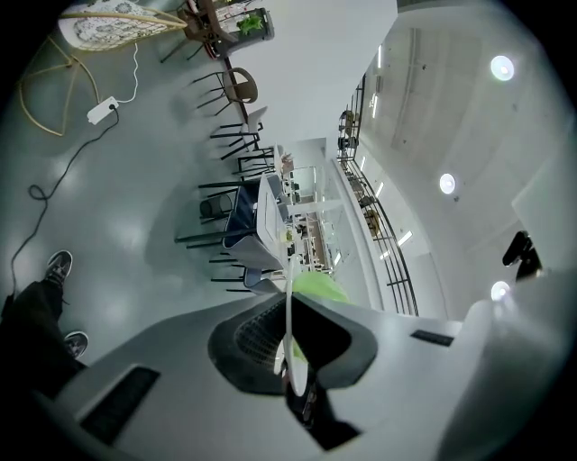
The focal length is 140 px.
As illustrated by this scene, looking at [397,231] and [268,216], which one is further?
[397,231]

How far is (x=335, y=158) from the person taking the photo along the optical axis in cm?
498.4

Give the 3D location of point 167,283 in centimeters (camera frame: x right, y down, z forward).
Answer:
(-88.0, 41.2, 76.1)

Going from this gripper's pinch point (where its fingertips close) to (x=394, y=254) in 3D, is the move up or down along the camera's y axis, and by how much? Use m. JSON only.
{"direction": "down", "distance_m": 0.690}

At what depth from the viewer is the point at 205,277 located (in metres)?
1.186

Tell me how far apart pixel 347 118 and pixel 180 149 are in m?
5.172

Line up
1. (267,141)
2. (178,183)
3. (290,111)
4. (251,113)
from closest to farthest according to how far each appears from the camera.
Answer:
(178,183) → (251,113) → (290,111) → (267,141)

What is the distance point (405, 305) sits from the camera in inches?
99.24

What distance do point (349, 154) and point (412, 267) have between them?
483.9 centimetres

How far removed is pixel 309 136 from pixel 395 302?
4704 mm

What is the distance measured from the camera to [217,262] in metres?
1.278

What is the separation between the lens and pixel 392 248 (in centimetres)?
318.9

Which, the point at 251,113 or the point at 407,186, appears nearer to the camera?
the point at 251,113

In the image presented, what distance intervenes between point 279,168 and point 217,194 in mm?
1106

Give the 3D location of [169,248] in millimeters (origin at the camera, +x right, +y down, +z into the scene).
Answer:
(-903, 168, 838)

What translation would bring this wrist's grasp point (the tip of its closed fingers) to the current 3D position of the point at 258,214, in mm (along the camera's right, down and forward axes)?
(-205, -135, 780)

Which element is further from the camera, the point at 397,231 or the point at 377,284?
the point at 397,231

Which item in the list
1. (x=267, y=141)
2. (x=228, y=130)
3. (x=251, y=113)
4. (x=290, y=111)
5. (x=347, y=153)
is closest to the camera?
(x=251, y=113)

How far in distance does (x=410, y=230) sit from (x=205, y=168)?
5.771 m

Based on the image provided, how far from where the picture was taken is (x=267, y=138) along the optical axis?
296.7 cm

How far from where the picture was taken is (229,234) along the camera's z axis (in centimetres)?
90.4

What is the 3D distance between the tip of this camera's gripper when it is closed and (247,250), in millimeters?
827

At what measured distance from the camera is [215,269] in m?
1.365

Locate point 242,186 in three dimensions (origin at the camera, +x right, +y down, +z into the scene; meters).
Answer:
(-0.469, -0.420, 1.353)

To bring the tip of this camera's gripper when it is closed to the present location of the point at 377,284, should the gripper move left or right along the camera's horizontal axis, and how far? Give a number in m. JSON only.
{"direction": "right", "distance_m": 2.113}

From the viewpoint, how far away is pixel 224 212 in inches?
49.38

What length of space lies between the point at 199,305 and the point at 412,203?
574.3 centimetres
